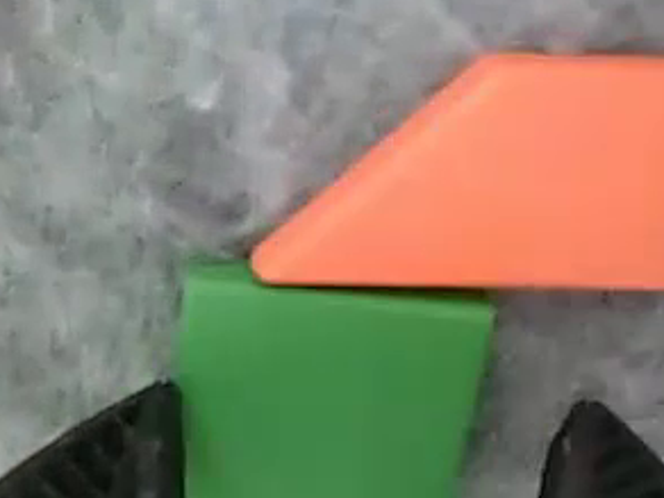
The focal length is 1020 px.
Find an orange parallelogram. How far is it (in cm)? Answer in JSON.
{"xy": [599, 169], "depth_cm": 11.2}
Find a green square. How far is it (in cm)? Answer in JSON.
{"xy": [326, 396], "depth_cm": 11.7}
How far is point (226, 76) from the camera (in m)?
0.114
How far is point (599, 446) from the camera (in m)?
0.114
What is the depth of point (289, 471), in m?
0.119
